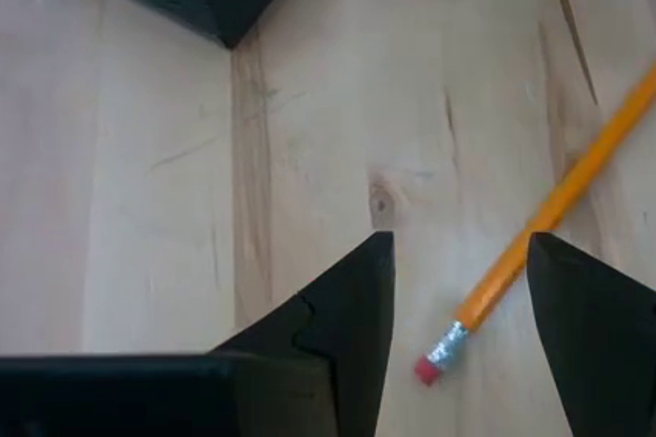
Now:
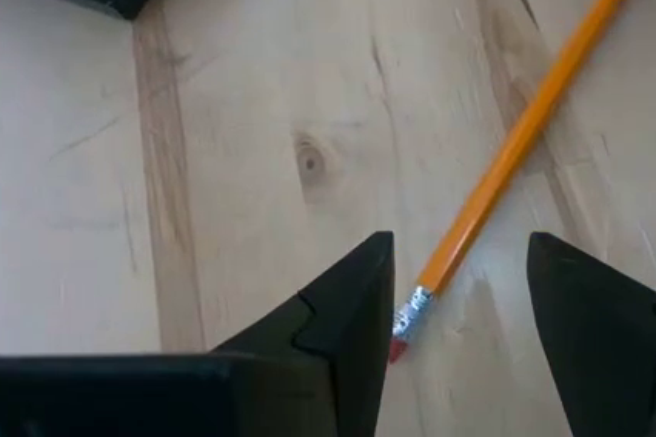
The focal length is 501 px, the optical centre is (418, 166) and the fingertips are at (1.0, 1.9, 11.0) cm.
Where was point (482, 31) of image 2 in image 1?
[547, 103]
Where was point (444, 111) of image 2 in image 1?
[505, 173]
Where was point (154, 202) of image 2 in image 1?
[239, 222]
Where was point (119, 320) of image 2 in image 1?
[200, 331]
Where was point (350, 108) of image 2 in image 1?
[421, 158]
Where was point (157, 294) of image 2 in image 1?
[236, 310]
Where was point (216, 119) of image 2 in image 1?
[300, 151]
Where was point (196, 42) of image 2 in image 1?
[287, 77]
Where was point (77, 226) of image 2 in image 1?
[169, 238]
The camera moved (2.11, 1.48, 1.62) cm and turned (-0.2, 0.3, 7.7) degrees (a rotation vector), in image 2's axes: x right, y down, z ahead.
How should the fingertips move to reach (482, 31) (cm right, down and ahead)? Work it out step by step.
In image 1: (547, 103)
Lens distortion: small
With the camera's turn undone = (547, 103) rotated by (0.2, -0.3, -7.7) degrees = (535, 85)
Disparity in y = 85 - 31 = 54 px
Pixels from centre = 85 - 166 = -81 px
Depth = (focal length · move down - pixels from centre · move ahead) / disparity = (501 · 1.48 - (-81) · 1.62) / 54 = (741.48 - (-131.22)) / 54 = 872.7 / 54 = 16.2 cm
Right of the camera = (x - centre x) · depth / focal length = (482 - 418) · 16.2 / 501 = 2.1 cm
Down from the camera = (y - centre y) · depth / focal length = (31 - 166) · 16.2 / 501 = -4.4 cm
From the fingertips = (right, down, depth) - fingertips = (2.1, -4.4, 16.2) - (1.0, 1.9, 11.0) = (1.1, -6.3, 5.2) cm
Between the fingers? no
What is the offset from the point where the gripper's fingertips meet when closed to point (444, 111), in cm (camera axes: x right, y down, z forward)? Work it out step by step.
In image 1: (505, 173)
Lens distortion: small
With the camera's turn undone = (505, 173) rotated by (0.2, -0.3, -7.7) degrees = (502, 160)
Disparity in x = 502 - 444 = 58 px
Pixels from centre = 502 - 418 = 84 px
Depth = (focal length · move right - pixels from centre · move ahead) / disparity = (501 · 2.11 - 84 · 1.62) / 58 = (1057.11 - 136.08) / 58 = 921.03 / 58 = 15.9 cm
Right of the camera = (x - centre x) · depth / focal length = (444 - 418) · 15.9 / 501 = 0.8 cm
Down from the camera = (y - centre y) · depth / focal length = (111 - 166) · 15.9 / 501 = -1.7 cm
From the fingertips = (right, down, depth) - fingertips = (0.8, -1.7, 15.9) - (1.0, 1.9, 11.0) = (-0.2, -3.6, 4.9) cm
Between the fingers? no
